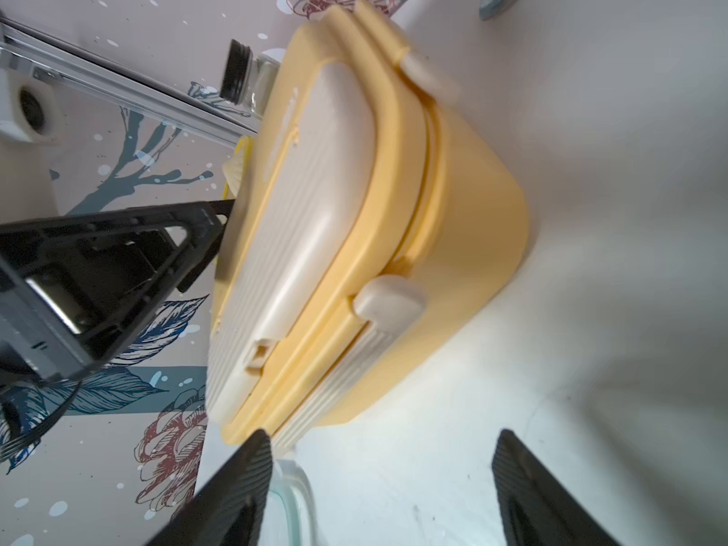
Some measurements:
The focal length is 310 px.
- Could you estimate how much farther the surface at 438,400 is from the camera than the surface at 553,221 (m)?
= 0.033
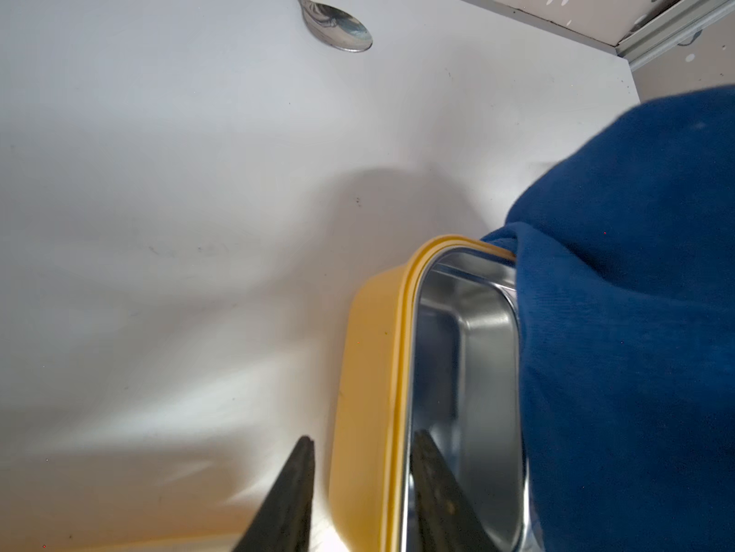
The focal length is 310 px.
- Could you estimate how much farther the surface at 696,60 is from the camera than the surface at 571,52 (m)?
= 0.091
